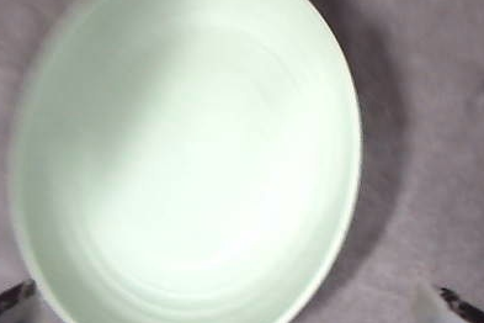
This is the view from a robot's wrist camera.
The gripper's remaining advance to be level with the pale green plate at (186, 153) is 16 cm.
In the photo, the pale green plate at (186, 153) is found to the left of the gripper.
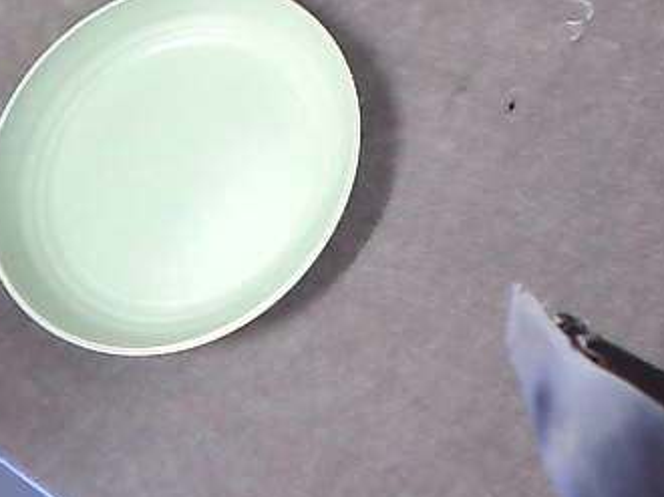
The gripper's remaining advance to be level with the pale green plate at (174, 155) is 31 cm.
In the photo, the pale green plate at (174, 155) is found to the left of the gripper.
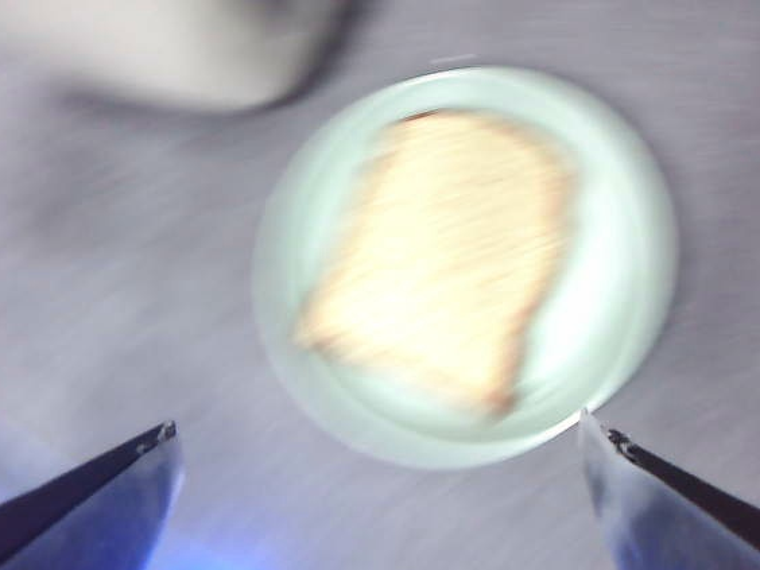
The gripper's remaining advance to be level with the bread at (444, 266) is 18 cm.
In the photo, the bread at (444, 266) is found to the right of the gripper.
